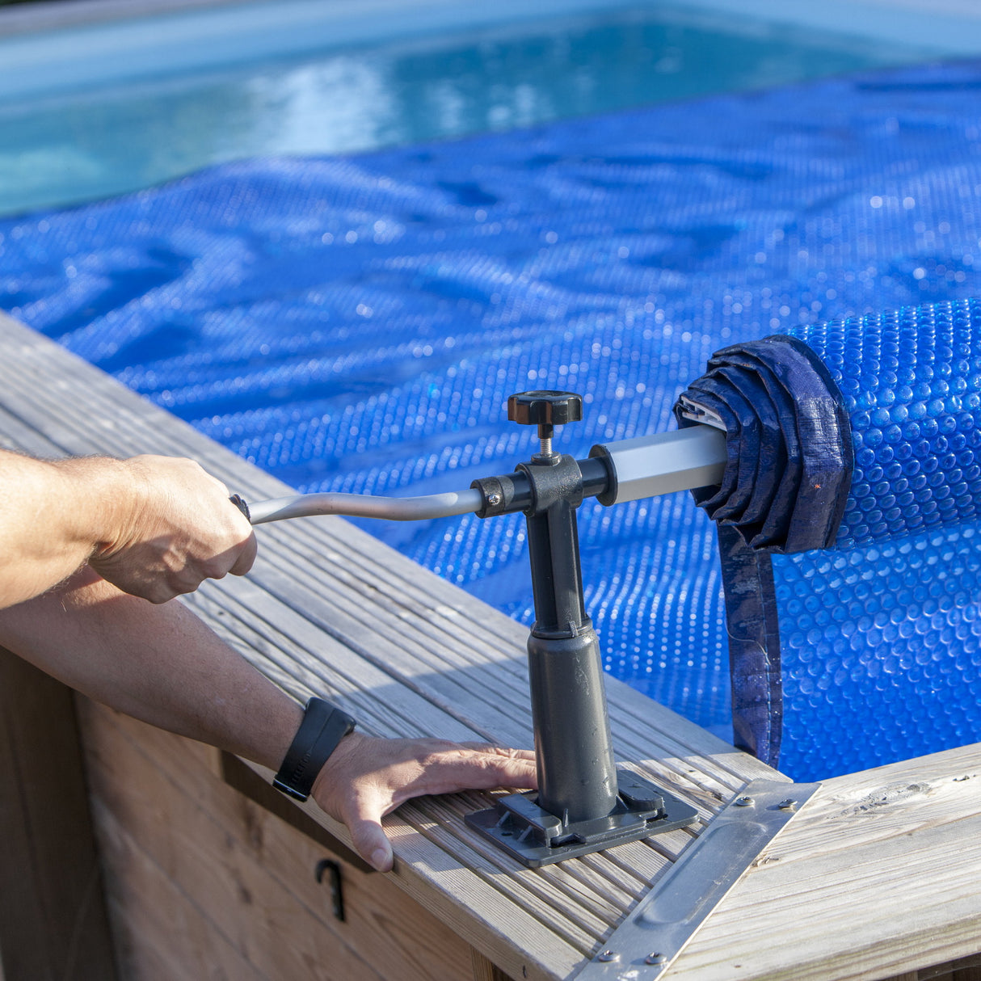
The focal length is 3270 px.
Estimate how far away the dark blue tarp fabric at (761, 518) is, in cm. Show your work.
Endpoints: (707, 366), (778, 762)
Actual size ≈ 29.2 cm
Apparent size = √((778 - 707)² + (762 - 366)²) = 402 px
Distance = focal length × actual size / apparent size = 3270 × 29.2 / 402 = 237.5 cm
